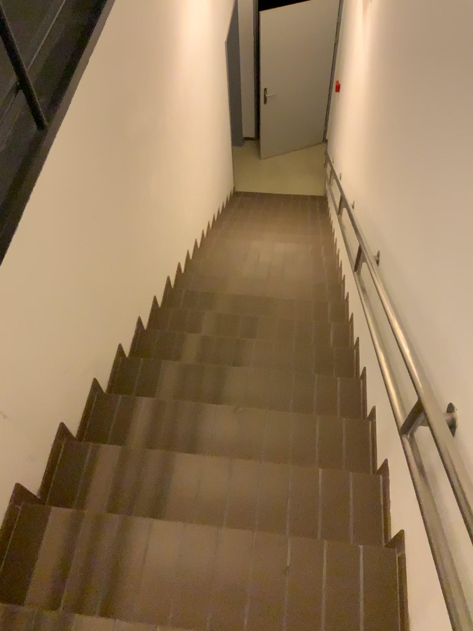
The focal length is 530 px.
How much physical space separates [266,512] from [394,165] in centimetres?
142

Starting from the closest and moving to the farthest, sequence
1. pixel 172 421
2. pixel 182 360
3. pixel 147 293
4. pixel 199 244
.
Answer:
pixel 172 421 → pixel 182 360 → pixel 147 293 → pixel 199 244

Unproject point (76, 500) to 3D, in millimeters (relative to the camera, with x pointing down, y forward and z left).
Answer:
(655, 1804, 544)

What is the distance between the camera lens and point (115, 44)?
87.3 inches

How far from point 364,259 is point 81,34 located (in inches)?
61.2

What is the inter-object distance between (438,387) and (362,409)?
3.13ft

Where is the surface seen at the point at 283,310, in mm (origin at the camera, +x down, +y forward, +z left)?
(9, 3281, -298)

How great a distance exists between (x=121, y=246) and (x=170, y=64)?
133 cm

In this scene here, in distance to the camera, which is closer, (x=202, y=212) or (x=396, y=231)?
(x=396, y=231)

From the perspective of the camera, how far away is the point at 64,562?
1.56 m

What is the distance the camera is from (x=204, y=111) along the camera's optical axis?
14.7ft

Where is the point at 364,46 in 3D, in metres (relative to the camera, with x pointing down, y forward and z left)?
(-1.66, 3.35, -0.82)

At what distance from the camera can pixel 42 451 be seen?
177 centimetres

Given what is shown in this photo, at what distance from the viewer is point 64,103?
1746 mm

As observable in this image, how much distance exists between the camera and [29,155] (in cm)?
166

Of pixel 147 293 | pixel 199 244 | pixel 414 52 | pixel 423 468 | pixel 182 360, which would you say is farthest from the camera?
pixel 199 244

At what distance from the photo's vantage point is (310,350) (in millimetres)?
2783

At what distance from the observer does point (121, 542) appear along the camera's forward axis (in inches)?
62.1

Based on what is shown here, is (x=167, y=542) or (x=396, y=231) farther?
(x=396, y=231)

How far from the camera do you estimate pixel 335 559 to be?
1548 mm

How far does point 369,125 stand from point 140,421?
2.04 metres

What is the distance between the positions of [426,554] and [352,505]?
1.42 ft
